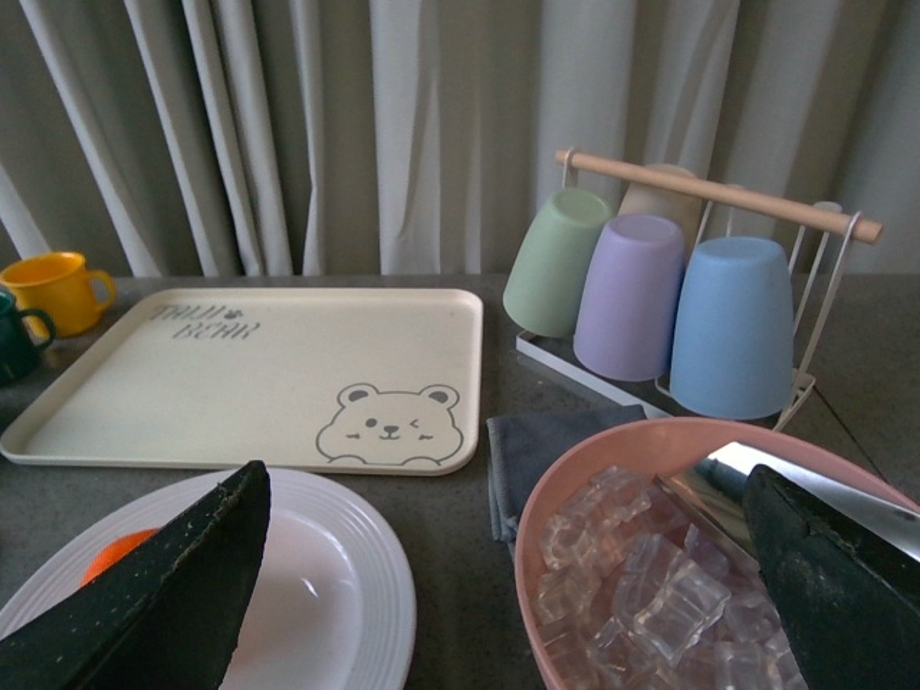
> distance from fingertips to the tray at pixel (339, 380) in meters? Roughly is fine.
0.43 meters
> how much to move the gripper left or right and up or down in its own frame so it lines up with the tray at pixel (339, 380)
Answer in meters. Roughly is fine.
0.12 meters left, then 0.21 meters down
